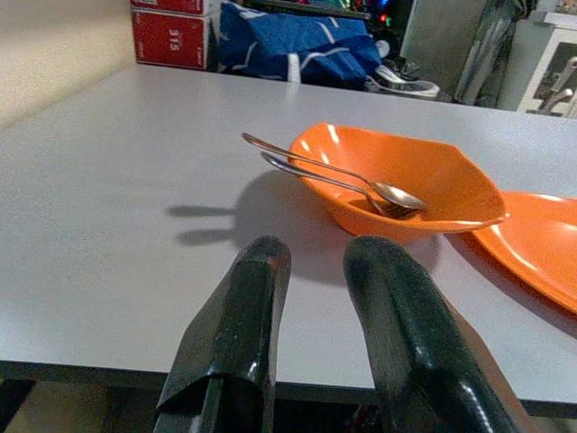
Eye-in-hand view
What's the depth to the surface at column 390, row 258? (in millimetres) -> About 82 mm
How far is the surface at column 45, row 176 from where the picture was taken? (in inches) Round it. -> About 14 in
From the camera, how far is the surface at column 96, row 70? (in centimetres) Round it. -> About 65 cm
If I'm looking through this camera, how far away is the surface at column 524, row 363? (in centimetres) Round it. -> About 23 cm
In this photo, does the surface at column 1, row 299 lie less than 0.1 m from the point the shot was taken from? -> Nope
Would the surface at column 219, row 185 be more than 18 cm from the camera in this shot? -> Yep
